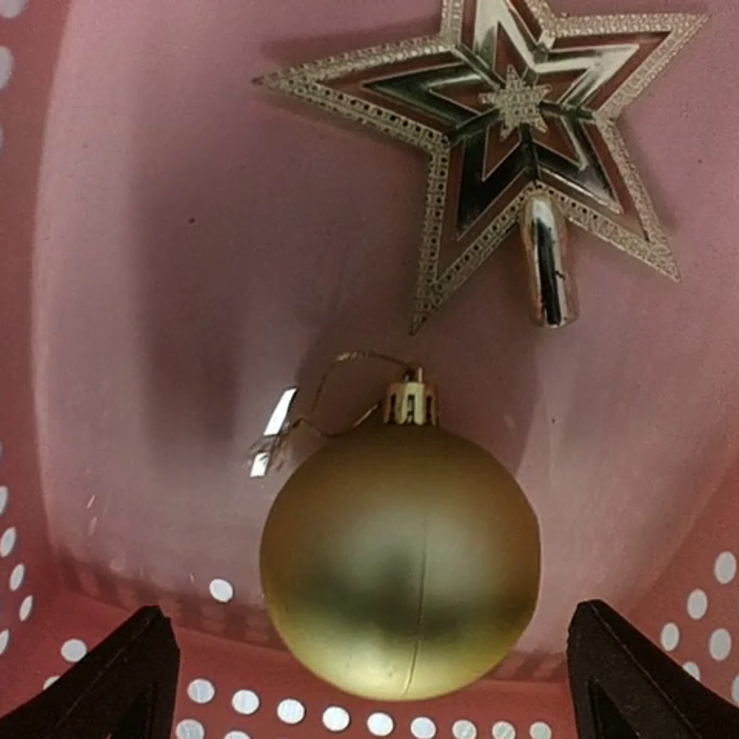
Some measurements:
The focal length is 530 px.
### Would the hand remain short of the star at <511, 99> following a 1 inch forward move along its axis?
yes

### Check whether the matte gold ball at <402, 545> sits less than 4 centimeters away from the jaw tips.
yes

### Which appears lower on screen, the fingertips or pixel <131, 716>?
pixel <131, 716>

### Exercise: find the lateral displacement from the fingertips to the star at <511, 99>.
right 0.027 meters

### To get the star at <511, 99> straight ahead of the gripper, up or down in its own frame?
up

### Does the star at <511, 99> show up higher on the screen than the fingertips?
yes

